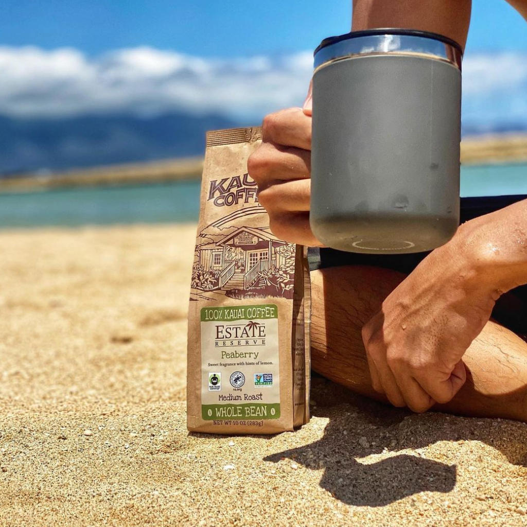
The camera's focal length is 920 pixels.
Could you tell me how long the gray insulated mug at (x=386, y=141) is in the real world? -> Around 0.122 metres.
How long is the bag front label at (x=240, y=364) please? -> Around 0.094 metres.
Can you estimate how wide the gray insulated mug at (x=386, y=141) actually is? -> Around 0.080 metres.
